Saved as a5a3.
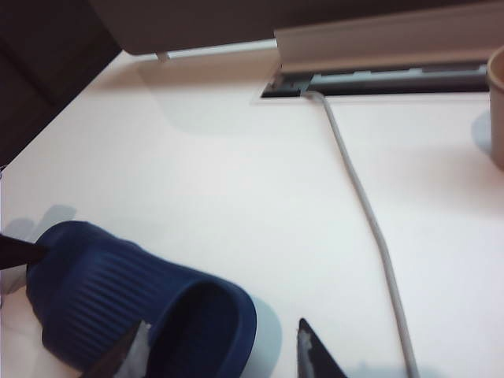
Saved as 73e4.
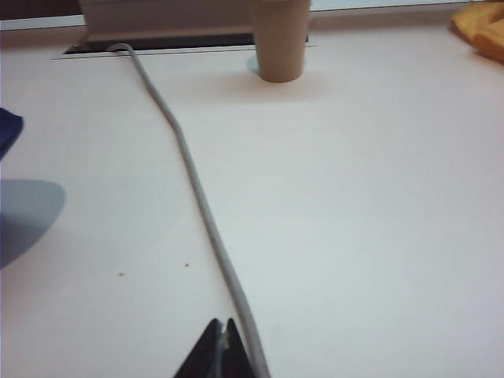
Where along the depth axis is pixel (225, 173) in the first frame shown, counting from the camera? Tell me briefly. 47 centimeters from the camera.
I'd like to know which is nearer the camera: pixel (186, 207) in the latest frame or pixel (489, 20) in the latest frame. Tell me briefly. Looks like pixel (186, 207) in the latest frame.
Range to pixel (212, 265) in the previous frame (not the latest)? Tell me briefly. Roughly 38 centimeters from the viewpoint.
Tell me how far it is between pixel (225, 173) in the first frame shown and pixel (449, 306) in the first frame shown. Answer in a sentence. I get 29 centimeters.
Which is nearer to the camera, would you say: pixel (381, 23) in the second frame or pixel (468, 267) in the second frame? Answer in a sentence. Pixel (468, 267) in the second frame is closest.
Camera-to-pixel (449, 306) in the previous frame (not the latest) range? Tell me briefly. 27 centimeters from the camera.
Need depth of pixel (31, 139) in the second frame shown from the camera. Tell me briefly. Roughly 37 centimeters from the viewpoint.
